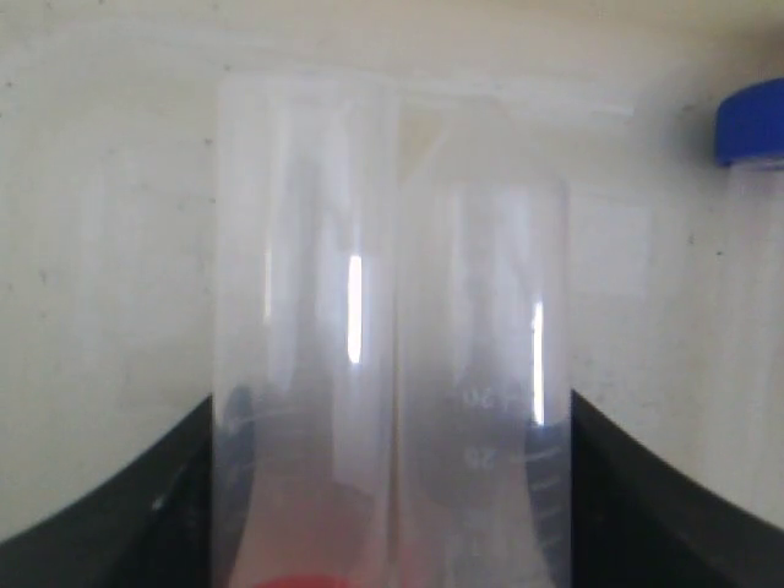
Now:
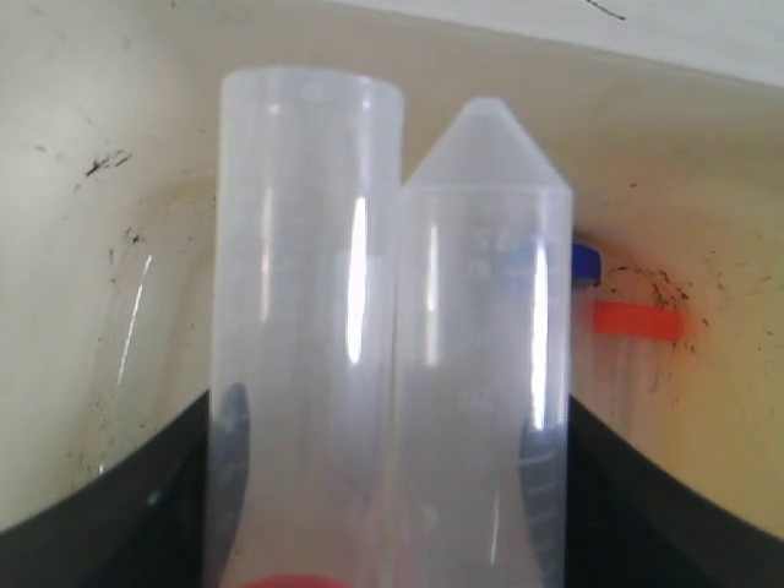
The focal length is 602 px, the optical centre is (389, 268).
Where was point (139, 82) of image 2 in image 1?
out of view
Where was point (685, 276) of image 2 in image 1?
out of view
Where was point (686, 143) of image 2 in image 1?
out of view
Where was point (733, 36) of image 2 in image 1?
out of view
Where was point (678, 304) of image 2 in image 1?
out of view
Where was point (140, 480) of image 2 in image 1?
on the gripper
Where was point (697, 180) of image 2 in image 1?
out of view
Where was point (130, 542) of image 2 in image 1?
on the gripper
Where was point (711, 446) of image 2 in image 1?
out of view
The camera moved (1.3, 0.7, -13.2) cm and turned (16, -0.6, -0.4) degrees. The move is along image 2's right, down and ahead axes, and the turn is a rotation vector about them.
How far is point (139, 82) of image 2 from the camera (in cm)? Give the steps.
Same point in image 1: out of view, so can't triangulate
Estimated depth ≈ 15.8 cm
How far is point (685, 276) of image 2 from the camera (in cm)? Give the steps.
Same point in image 1: out of view, so can't triangulate
Estimated depth ≈ 22.9 cm
